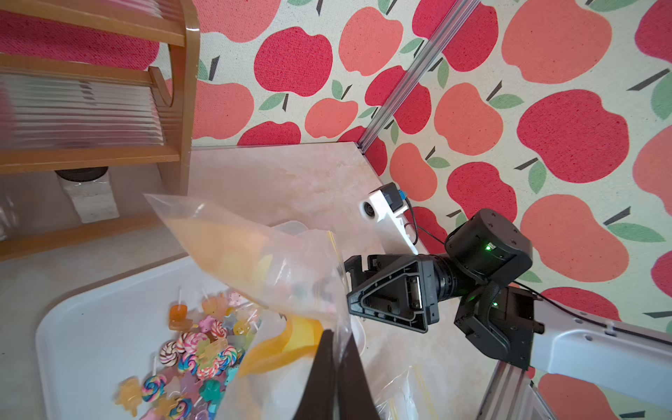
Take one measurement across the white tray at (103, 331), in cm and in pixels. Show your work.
Actual size ≈ 12.3 cm
Edges: (67, 299), (152, 362)
Size in pixels = √((152 - 67)² + (362 - 299)²) = 106 px
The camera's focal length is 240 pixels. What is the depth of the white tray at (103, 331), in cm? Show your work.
Distance from the camera = focal length × actual size / size in pixels = 240 × 12.3 / 106 = 27.8 cm
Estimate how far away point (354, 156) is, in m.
0.76
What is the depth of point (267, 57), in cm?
45.6
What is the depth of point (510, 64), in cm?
53.4
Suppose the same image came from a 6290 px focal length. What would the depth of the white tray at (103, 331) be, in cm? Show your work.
Distance from the camera = focal length × actual size / size in pixels = 6290 × 12.3 / 106 = 729.9 cm
